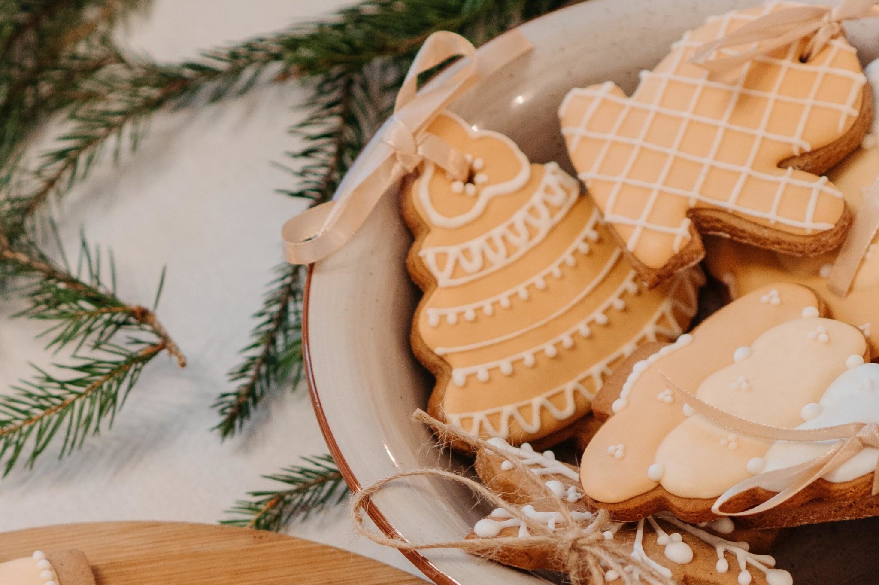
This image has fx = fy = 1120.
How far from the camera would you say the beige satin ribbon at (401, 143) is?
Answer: 30.9 centimeters.
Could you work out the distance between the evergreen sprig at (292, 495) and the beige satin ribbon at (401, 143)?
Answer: 12.0 centimeters.
